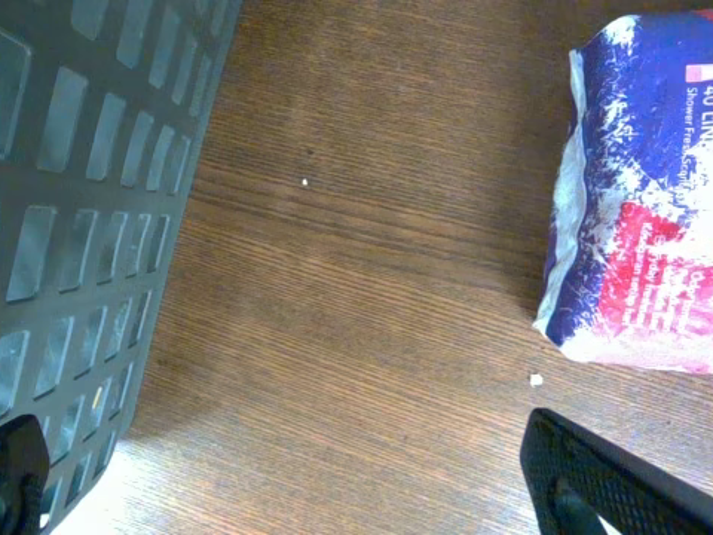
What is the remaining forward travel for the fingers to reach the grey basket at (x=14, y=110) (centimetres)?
Approximately 4.6 centimetres.
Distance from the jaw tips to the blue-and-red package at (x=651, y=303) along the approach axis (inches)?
Approximately 3.2 inches.
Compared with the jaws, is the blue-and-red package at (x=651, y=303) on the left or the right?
Right.
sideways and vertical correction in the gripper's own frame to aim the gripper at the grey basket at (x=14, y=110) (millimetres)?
Left 64 millimetres; up 56 millimetres.
